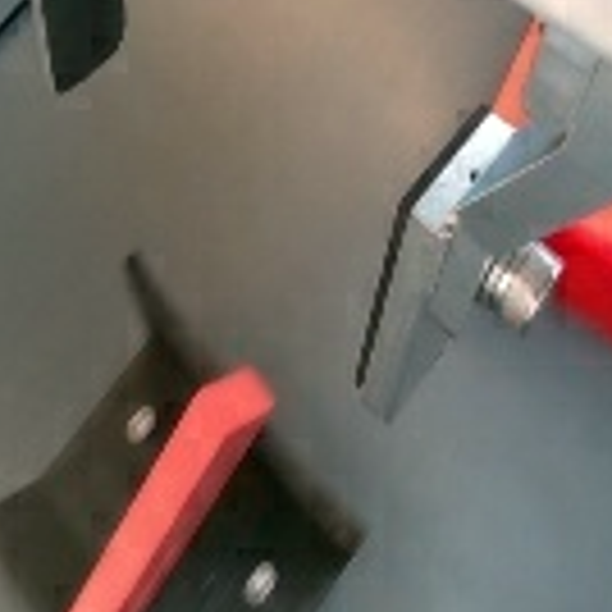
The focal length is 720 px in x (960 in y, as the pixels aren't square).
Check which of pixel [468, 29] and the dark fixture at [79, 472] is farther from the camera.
Pixel [468, 29]
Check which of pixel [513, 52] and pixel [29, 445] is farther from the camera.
Pixel [513, 52]
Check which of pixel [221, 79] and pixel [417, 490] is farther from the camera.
Pixel [221, 79]
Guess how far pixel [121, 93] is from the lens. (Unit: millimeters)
380 mm
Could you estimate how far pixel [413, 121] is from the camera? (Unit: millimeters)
384 mm
